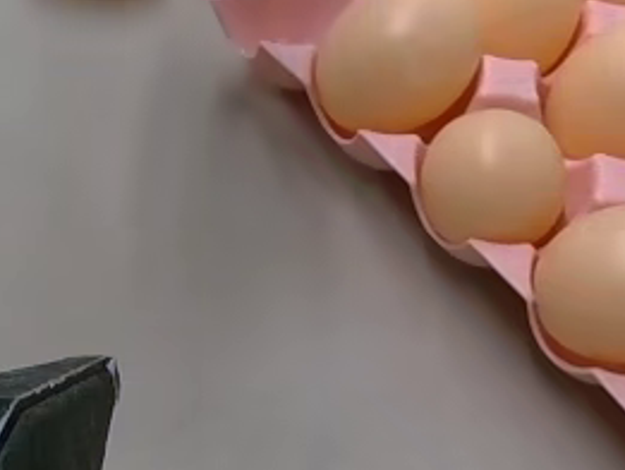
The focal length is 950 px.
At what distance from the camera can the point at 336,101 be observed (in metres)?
0.27

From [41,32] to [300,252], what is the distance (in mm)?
122

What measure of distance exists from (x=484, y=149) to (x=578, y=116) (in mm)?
42

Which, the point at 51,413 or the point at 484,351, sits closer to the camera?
the point at 51,413

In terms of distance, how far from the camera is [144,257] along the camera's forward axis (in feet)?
0.90

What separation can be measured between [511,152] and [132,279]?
110 mm

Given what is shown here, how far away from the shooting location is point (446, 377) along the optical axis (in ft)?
0.85

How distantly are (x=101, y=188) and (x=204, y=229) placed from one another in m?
0.03

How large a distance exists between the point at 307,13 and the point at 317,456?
0.15 m

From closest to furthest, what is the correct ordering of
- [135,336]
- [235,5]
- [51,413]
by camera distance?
[51,413] → [135,336] → [235,5]

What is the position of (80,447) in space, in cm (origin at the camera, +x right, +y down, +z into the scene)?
(-2.2, 2.0, 9.0)

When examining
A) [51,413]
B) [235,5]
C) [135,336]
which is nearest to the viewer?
[51,413]

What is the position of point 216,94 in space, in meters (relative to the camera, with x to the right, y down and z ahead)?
(-0.031, -0.045, 0.317)

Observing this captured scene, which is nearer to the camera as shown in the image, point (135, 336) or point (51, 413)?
point (51, 413)

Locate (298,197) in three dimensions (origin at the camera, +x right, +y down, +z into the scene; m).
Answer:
(-0.004, -0.011, 0.294)

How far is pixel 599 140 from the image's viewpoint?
26.8 centimetres

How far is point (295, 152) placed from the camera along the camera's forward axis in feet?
1.00

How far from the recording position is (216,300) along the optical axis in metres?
0.27

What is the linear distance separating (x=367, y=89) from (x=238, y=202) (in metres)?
0.05

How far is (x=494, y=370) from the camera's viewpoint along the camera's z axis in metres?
0.26

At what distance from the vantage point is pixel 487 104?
0.27 metres

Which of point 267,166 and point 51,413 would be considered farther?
point 267,166

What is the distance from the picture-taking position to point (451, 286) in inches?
10.92
